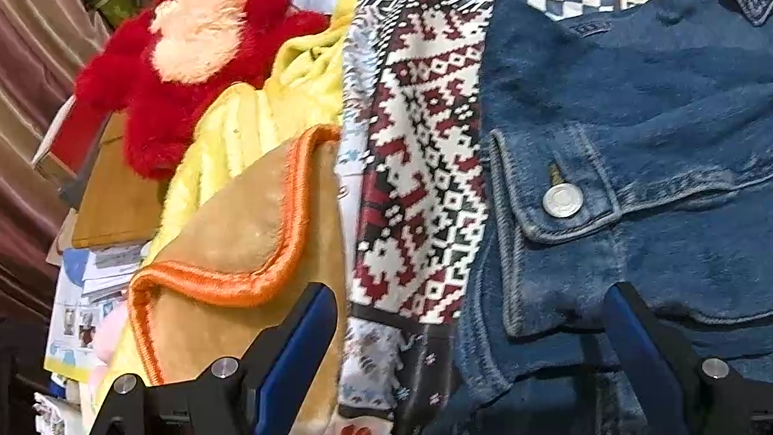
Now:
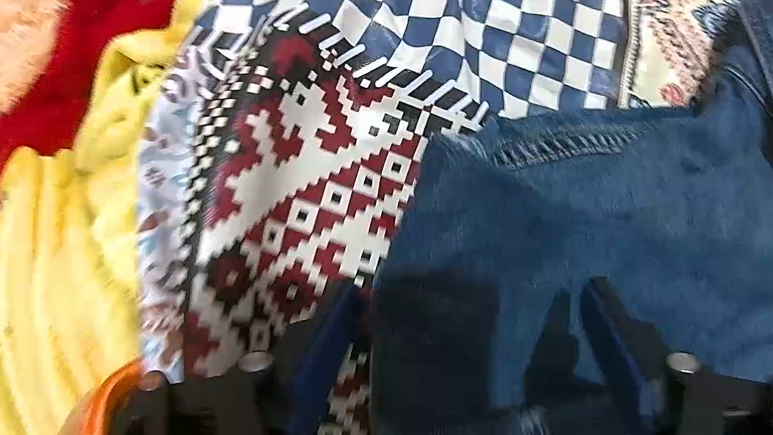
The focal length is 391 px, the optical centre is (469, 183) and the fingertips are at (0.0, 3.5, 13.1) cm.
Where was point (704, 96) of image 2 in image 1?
out of view
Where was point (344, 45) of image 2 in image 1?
out of view
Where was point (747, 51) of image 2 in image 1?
out of view
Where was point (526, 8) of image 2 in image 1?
out of view
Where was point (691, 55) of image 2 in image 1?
out of view
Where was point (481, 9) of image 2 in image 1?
out of view
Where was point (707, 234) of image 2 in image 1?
[687, 47]
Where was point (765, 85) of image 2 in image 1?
out of view
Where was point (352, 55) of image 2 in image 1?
[456, 0]
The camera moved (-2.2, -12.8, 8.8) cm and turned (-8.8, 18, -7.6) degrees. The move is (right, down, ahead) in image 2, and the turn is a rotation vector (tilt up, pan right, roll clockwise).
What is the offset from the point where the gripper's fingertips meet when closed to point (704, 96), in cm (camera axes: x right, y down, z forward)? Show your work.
Match in image 1: out of view, so can't triangulate
Depth ≈ 16.8 cm
Right of the camera ≈ 11.8 cm
Down from the camera ≈ -4.4 cm
Offset = (right, down, depth) - fingertips = (11.8, -4.4, 16.8) - (0.0, 3.5, 13.1) = (11.8, -7.9, 3.7) cm
Is that point where the fingertips would close? no
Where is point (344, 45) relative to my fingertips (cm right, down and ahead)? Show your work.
Match in image 1: out of view, so can't triangulate
Depth ≈ 13.6 cm
Right of the camera ≈ -4.7 cm
Down from the camera ≈ -5.2 cm
Offset = (right, down, depth) - fingertips = (-4.7, -5.2, 13.6) - (0.0, 3.5, 13.1) = (-4.7, -8.7, 0.5) cm
Is that point where the fingertips would close? no
